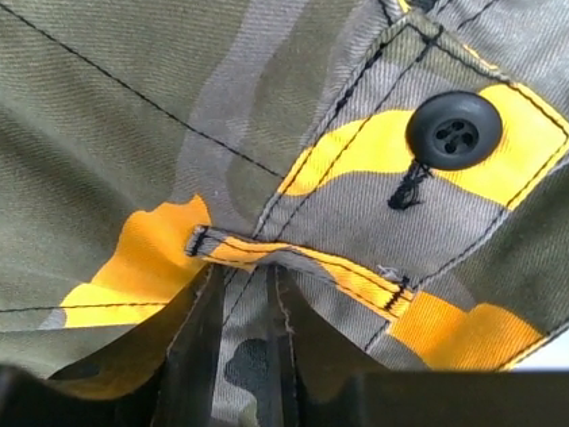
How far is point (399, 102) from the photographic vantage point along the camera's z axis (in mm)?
106

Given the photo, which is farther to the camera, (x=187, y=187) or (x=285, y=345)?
(x=187, y=187)

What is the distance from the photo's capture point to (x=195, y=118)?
0.352 ft

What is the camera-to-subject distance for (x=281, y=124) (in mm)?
109

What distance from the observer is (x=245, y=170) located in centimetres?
11.6

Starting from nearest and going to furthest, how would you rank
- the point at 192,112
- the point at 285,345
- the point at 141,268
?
the point at 285,345 → the point at 192,112 → the point at 141,268

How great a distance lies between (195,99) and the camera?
0.342 feet

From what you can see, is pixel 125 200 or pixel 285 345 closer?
pixel 285 345

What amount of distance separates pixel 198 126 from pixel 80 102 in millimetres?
23

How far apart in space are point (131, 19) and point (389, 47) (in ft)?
0.155

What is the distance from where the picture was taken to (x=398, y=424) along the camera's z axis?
0.032 meters

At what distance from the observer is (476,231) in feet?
0.401

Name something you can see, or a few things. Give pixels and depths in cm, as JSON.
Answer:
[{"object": "waistband cloth", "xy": [249, 377], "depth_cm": 15.4}, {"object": "black button", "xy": [452, 129], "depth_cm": 10.7}]

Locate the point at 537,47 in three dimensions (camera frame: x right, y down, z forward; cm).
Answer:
(4.7, -3.1, 9.9)

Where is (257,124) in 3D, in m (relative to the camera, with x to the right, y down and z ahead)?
(-0.006, -0.018, 0.109)

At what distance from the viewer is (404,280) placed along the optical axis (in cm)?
13.3

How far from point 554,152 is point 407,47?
3.8cm

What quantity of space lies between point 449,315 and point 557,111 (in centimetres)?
5.8
